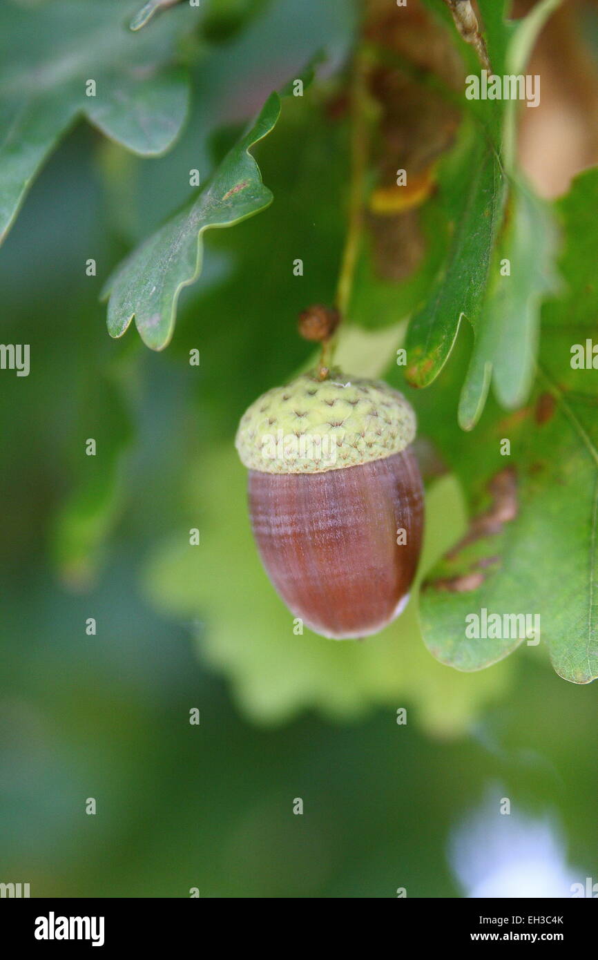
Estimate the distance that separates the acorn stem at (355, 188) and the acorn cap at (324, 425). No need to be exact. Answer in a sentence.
The Euclidean distance from the acorn stem at (355, 188) to the acorn cap at (324, 425) measures 3 cm.
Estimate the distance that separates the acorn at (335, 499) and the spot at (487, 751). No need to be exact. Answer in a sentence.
The Euclidean distance from the acorn at (335, 499) to the spot at (487, 751) measures 10 cm.
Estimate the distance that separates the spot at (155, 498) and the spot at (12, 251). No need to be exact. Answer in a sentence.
The Euclidean distance from the spot at (155, 498) to the spot at (12, 251) measures 5 cm.
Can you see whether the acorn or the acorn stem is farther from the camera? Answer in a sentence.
Given the acorn and the acorn stem, the farther one from the lens is the acorn stem.
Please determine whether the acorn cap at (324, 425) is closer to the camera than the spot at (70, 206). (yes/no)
Yes.
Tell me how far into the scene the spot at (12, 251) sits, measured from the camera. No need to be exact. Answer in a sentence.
As far as I can tell, the spot at (12, 251) is 20 cm from the camera.
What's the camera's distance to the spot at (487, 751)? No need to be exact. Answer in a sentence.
The range from the camera to the spot at (487, 751) is 22 cm.
